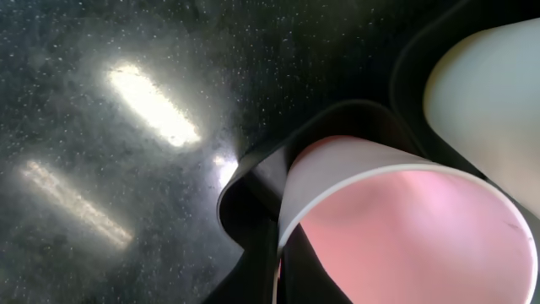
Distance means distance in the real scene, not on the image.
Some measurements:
Point [338, 219] lies at a distance from point [73, 230] of about 6.3 inches.
The distance between the lens and point [479, 56] is 4.1 inches.
Point [46, 98] sits 5.5 inches from the camera.
The straight-line distance between point [306, 142] and point [46, 98] is 5.5 inches.
Compared with point [287, 16], point [338, 219] is farther from the lens by 0.9 inches.
